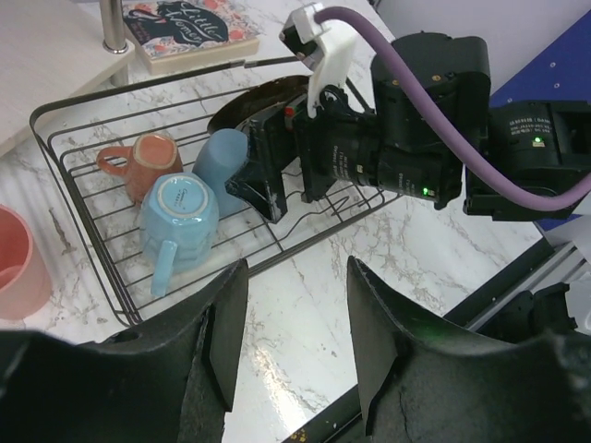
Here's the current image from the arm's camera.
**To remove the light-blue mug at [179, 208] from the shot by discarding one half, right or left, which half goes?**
Left.

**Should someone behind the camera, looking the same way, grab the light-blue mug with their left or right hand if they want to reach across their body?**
Right.

